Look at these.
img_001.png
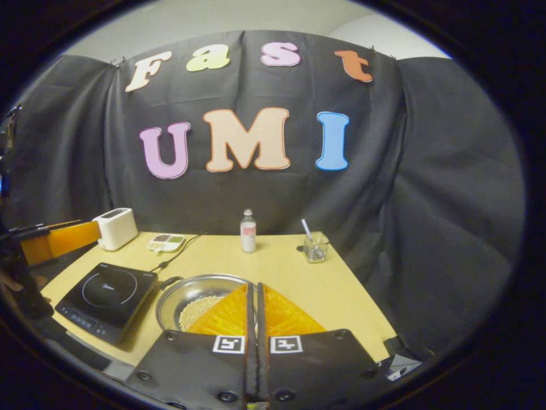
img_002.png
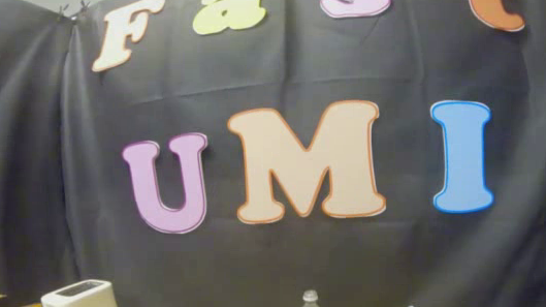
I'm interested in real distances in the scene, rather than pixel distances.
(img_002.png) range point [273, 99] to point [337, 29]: 28.0 cm
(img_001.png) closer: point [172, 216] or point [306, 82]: point [306, 82]
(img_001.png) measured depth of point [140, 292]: 33.9 cm
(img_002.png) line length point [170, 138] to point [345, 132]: 47.5 cm
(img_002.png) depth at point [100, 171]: 96.6 cm
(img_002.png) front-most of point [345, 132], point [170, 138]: point [345, 132]
